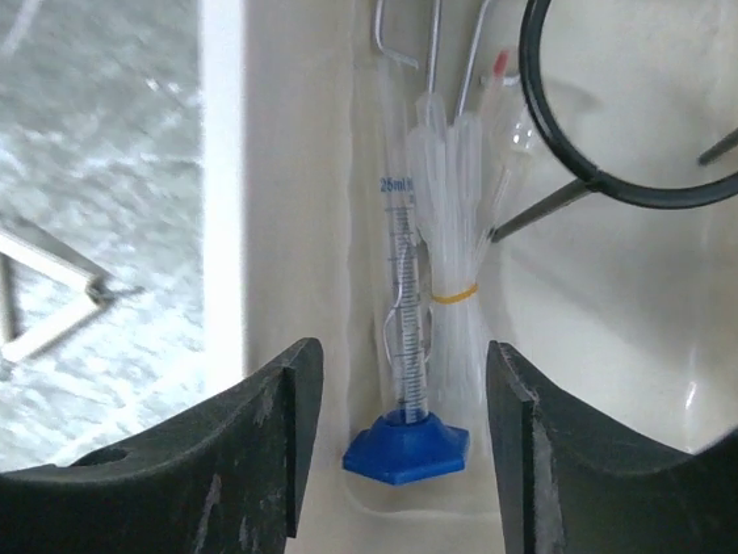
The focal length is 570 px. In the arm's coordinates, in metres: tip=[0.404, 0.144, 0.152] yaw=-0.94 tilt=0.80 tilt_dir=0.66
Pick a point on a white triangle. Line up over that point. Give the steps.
White triangle: pixel (4, 244)
Spot straight below the gripper: (419, 307)
Gap right in the image ≈ -0.212 m
Gap up in the image ≈ 0.026 m
Image right, in the arm's axes = (cos(yaw), sin(yaw)) = (cos(-0.94), sin(-0.94)) = (0.590, -0.808)
Image up, in the arm's axes = (-sin(yaw), cos(yaw)) = (0.808, 0.590)
Move = gap right × image right + gap up × image up = -0.212 × (0.590, -0.808) + 0.026 × (0.808, 0.590) = (-0.104, 0.187) m
New position = tip + move = (0.404, 0.144) + (-0.104, 0.187) = (0.300, 0.331) m
Distance to move = √((-0.104)² + 0.187²) = 0.214 m
Already lined up (within 0.02 m)? 0.214 ≥ 0.02, so no
